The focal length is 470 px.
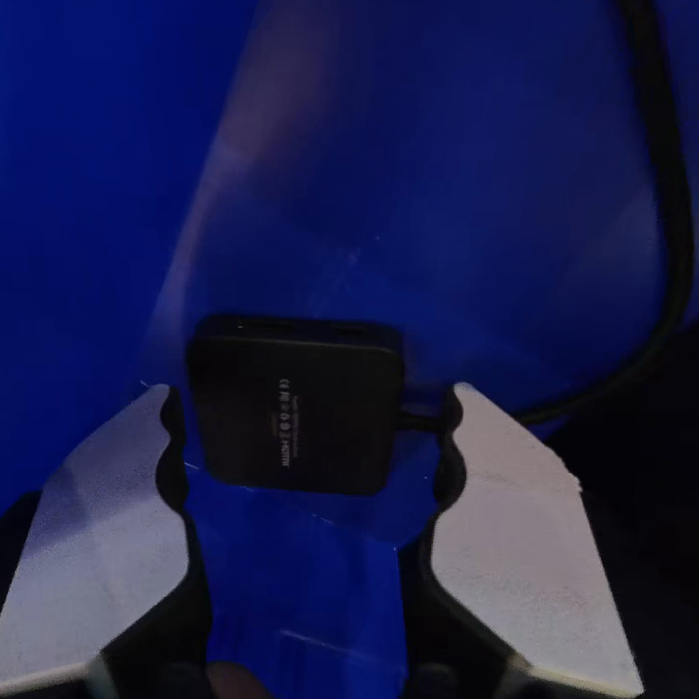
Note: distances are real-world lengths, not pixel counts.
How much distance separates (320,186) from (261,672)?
0.466 feet

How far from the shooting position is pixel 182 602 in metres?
0.06

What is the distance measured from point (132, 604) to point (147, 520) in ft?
0.06

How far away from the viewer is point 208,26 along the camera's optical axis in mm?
85

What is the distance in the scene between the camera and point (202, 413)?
0.14m

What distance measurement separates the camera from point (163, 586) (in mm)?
63

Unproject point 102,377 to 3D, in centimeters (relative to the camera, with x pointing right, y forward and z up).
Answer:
(-6.4, 11.7, -0.8)

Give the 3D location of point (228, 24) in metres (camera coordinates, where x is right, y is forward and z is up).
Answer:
(-0.022, 0.092, 0.055)

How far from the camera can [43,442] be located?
0.312 ft

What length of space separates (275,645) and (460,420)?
10.1 centimetres

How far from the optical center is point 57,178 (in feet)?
0.20

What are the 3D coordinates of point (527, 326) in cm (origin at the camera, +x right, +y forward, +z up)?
(4.7, 13.5, 0.4)

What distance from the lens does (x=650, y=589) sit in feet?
0.23

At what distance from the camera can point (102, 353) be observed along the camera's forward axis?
0.11 metres

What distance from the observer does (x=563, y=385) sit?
0.15 meters
